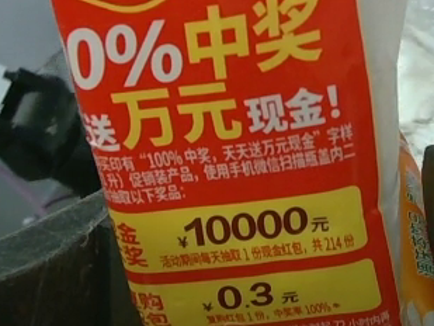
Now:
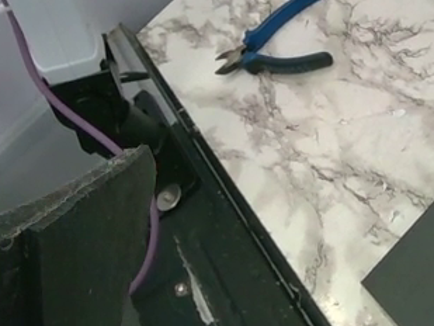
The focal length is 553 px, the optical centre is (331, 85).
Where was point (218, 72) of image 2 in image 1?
hidden
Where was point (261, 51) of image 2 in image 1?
hidden
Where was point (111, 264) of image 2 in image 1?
on the gripper
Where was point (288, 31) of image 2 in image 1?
hidden
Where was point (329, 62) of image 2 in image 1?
hidden
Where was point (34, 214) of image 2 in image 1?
on the gripper
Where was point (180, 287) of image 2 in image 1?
hidden
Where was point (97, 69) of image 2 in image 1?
moved
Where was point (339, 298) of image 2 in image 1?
out of view
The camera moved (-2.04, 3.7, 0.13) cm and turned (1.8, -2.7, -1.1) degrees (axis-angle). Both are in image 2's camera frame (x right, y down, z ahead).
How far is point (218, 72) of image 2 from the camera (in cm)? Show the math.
Match in image 1: hidden, so can't triangulate
Estimated depth ≈ 61.8 cm
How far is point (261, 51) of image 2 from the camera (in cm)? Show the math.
Match in image 1: hidden, so can't triangulate
Estimated depth ≈ 62.1 cm
